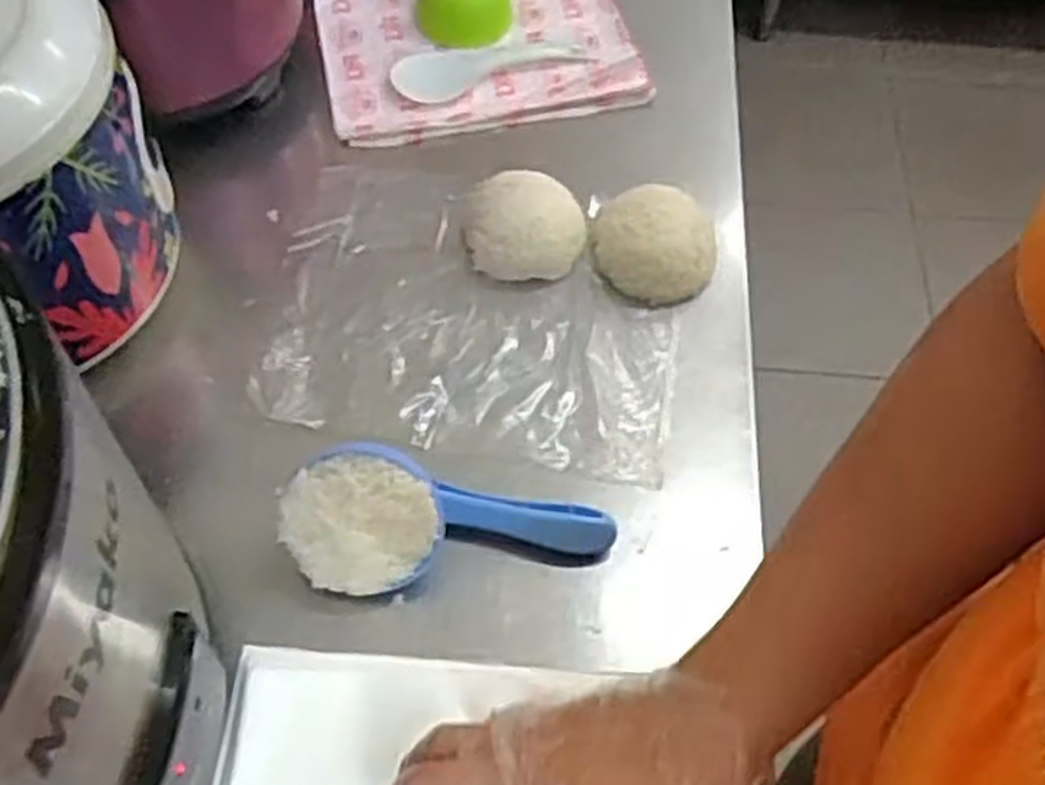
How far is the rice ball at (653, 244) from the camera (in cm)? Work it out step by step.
Edge pixels: (589, 242), (717, 242)
Real size ≈ 9.8 cm
Size in pixels = 717 - 589 = 128 px
Focal length ≈ 1010 px
Distance from the camera = focal length · real size / size in pixels = 1010 · 9.8 / 128 = 77.3 cm
